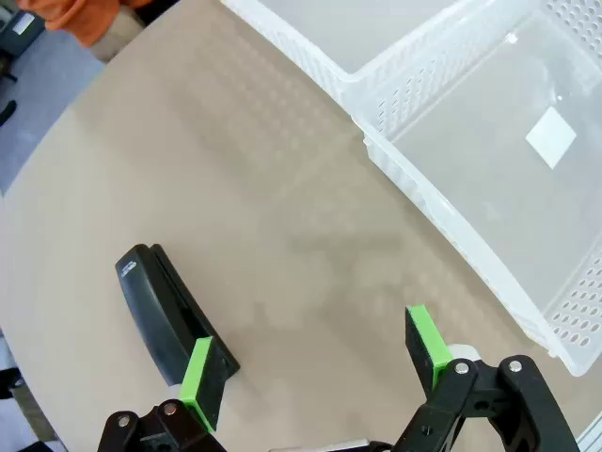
please estimate depth for the spot at pixel [419, 161]
In centimetres, please. Answer: 24.1
Checking: how far is the spot at pixel [129, 345] from my camera right now (centimetres)? Answer: 26.1
With the spot at pixel [533, 274] as zero, what's the depth of the spot at pixel [152, 134] (centimetres)? Answer: 6.1
Tell me the distance from the viewpoint to the spot at pixel [366, 154]. In centimetres, please. Answer: 25.0
Would the spot at pixel [326, 155] be more than 10 cm from the camera in this shot? Reply YES or NO. Answer: YES
